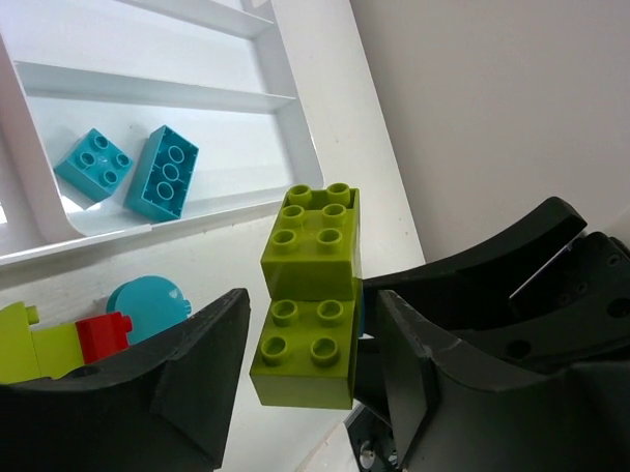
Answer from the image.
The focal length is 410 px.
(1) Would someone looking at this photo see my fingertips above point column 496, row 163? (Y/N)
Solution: N.
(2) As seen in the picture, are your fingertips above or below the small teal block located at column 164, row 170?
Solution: Below.
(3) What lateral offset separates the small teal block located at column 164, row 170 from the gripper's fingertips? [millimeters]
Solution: 113 left
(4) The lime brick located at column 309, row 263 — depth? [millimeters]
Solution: 138
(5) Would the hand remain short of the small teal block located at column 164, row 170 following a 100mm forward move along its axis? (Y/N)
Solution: Y.
